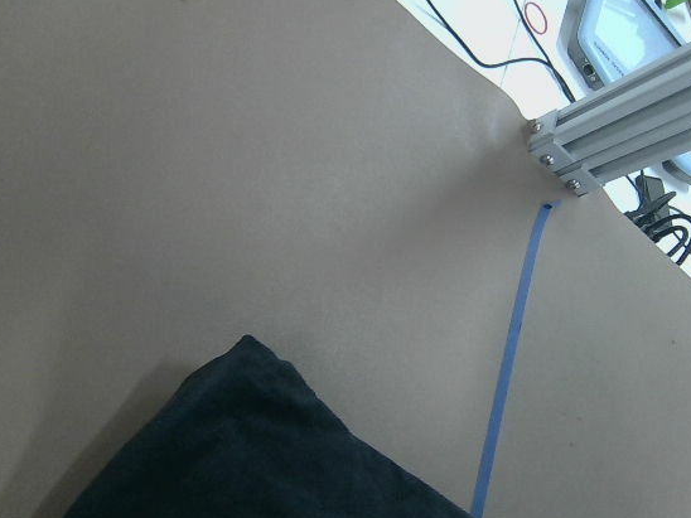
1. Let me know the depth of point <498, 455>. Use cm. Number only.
35.6
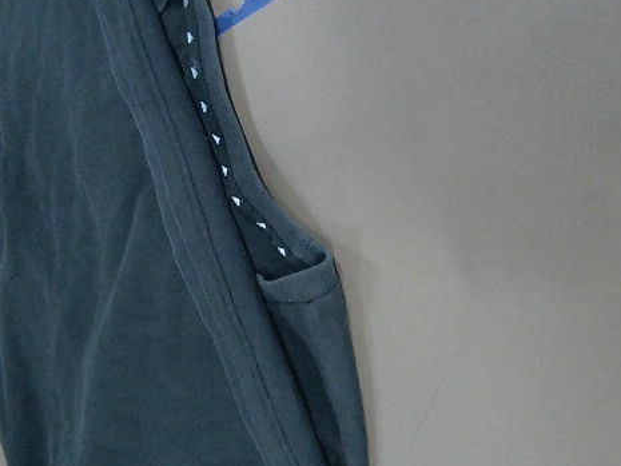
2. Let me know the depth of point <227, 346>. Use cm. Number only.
34.8
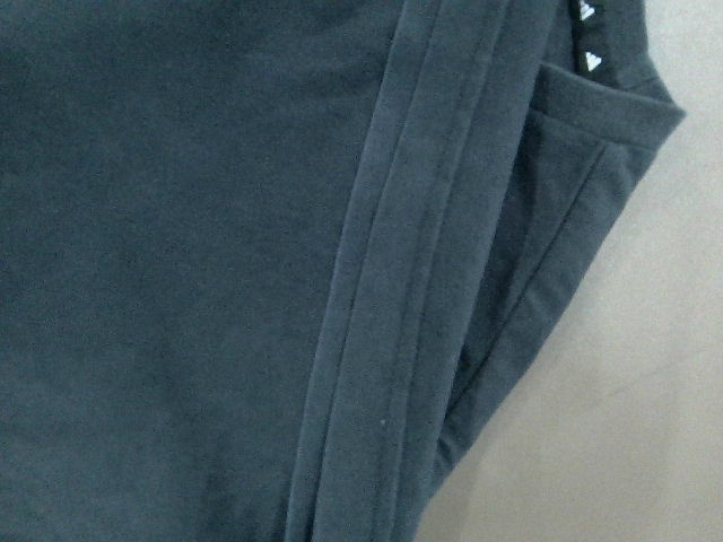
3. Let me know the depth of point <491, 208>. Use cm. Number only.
17.1
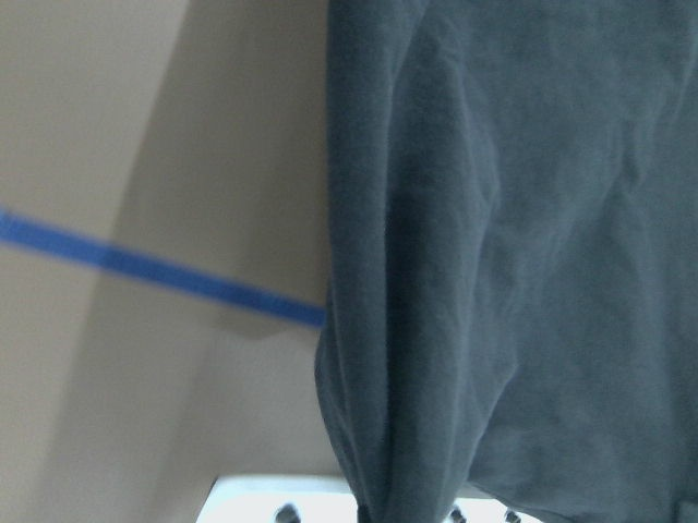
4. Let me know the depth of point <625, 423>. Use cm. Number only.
30.3
